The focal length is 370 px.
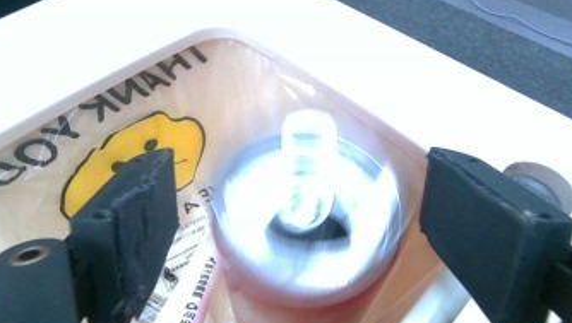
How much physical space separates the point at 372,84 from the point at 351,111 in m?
0.217

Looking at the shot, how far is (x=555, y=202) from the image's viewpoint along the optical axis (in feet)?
0.944

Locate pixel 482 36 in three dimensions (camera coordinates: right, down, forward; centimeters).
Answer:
(71.1, -45.6, 136.8)

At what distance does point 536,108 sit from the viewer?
0.332 metres

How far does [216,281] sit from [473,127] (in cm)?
25.5

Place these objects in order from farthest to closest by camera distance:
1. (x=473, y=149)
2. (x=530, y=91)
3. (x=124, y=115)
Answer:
(x=530, y=91)
(x=473, y=149)
(x=124, y=115)

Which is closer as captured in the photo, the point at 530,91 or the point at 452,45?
the point at 530,91

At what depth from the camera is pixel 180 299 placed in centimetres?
15.7

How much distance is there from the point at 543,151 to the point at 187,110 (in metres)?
0.279

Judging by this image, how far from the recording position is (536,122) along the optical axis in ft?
1.058

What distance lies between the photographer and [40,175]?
0.161 meters

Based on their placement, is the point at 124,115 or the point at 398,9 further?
the point at 398,9

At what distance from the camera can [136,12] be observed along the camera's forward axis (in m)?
0.426

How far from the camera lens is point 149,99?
0.596 feet

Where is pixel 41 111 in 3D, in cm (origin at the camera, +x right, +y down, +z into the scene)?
(-10.1, -2.0, 14.7)

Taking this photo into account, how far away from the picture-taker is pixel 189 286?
0.532 feet

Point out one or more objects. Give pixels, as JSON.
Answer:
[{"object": "clear bag", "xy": [86, 122]}]
